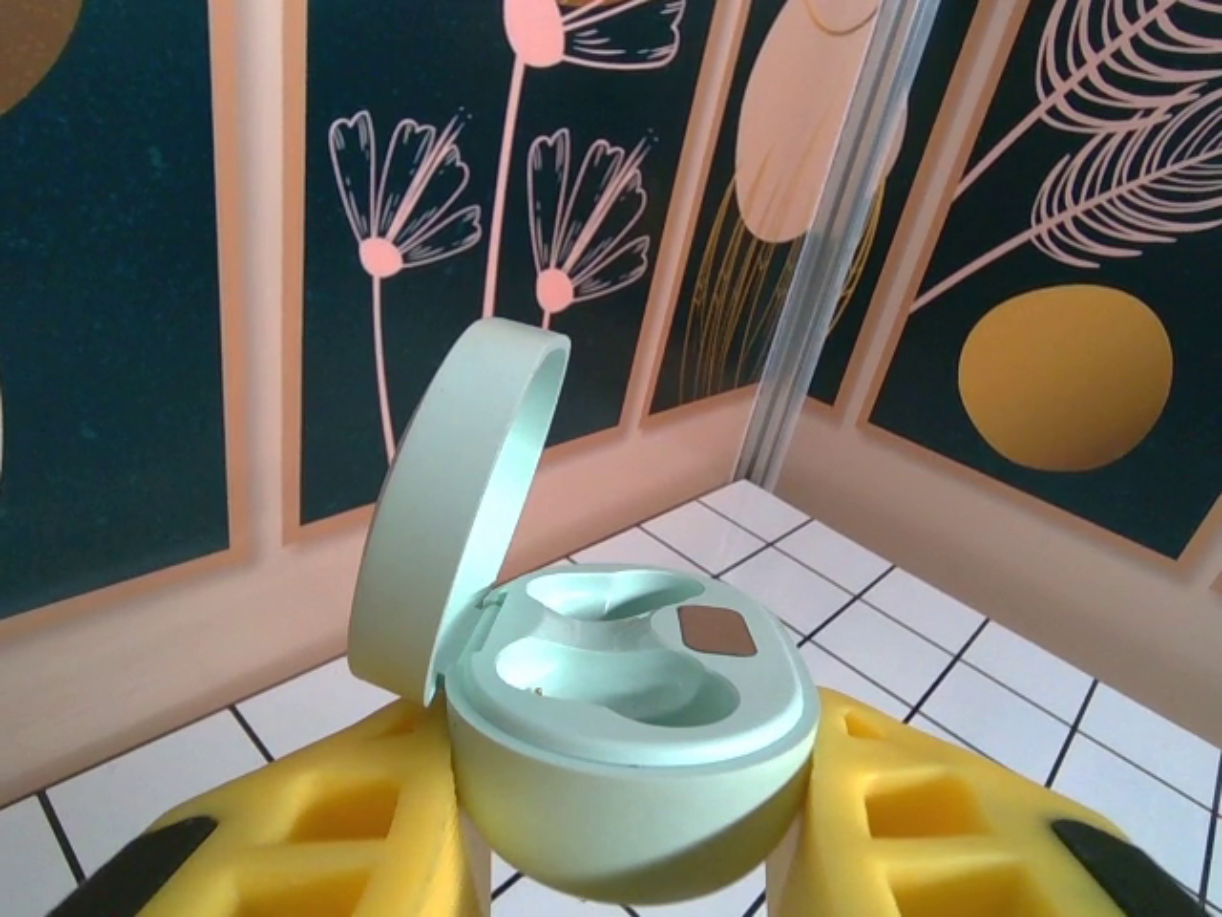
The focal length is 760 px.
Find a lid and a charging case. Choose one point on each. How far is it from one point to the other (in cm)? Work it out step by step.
Lid: at (461, 476), depth ~ 8.0 cm
Charging case: at (625, 734), depth ~ 6.8 cm
Offset in the image plane ~ 2.9 cm
Depth offset = 8.0 - 6.8 = 1.2 cm
Straight-line distance = sqrt(offset in the image plane**2 + depth offset**2) = sqrt(2.9**2 + 1.2**2) = 3.1 cm
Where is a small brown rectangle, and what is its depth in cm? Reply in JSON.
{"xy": [711, 629], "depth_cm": 9.0}
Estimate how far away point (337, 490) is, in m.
0.472
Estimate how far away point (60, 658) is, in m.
0.384
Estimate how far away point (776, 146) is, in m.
0.671
